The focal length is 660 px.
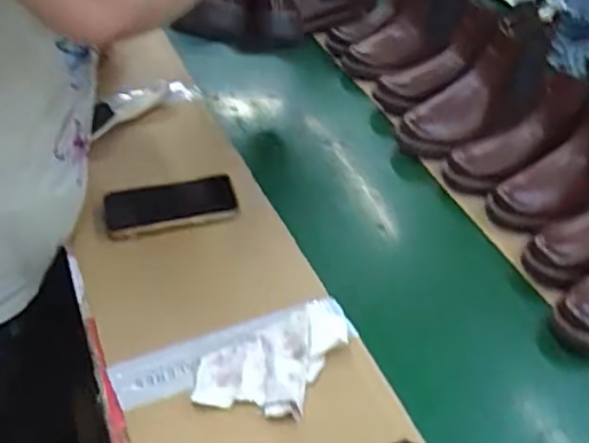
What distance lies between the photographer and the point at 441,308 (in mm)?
863

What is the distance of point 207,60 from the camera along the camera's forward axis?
49.21 inches

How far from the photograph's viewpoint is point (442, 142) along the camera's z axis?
99.1cm

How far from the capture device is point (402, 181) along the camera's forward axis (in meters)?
0.980

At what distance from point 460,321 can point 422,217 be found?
184 millimetres

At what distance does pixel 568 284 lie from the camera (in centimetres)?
75.7

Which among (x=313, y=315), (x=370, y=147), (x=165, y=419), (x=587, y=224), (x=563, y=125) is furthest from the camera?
(x=370, y=147)

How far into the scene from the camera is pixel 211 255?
801 mm

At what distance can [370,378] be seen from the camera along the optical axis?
0.631 metres

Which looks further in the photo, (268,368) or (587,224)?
(587,224)

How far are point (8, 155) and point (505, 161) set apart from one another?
2.088 ft

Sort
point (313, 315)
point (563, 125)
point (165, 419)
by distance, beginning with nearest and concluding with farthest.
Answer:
point (165, 419)
point (313, 315)
point (563, 125)

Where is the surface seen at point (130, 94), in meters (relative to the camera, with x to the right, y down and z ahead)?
(-0.250, -0.192, 1.032)

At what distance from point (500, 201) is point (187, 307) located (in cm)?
42.9

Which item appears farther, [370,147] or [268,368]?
[370,147]

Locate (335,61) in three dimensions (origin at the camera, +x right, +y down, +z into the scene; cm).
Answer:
(7.3, -28.2, 118.3)

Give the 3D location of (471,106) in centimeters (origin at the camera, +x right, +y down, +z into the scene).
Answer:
(26.0, -16.8, 96.6)

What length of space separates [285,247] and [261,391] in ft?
0.738

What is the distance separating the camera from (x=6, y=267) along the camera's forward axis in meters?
0.700

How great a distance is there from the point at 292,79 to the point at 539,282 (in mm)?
637

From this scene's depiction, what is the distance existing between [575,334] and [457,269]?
8.07 inches

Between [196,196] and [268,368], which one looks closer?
[268,368]

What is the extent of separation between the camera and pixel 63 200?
76.1cm
